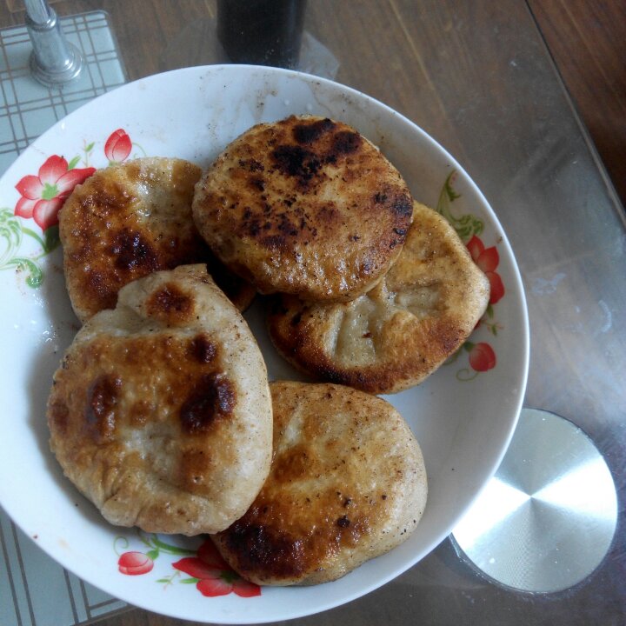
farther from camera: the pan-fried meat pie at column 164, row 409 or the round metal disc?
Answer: the round metal disc
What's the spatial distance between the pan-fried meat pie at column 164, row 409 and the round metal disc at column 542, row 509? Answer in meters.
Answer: 0.196 m
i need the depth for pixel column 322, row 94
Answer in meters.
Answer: 0.414 m
